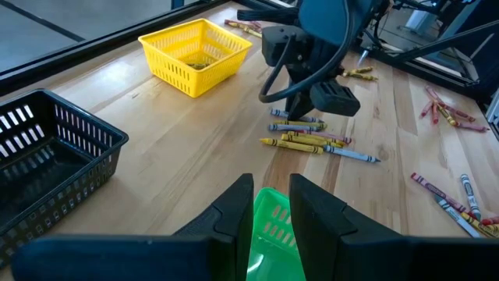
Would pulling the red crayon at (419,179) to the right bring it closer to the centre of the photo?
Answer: no
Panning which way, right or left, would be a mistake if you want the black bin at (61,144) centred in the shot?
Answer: right
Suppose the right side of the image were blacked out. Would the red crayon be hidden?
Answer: yes
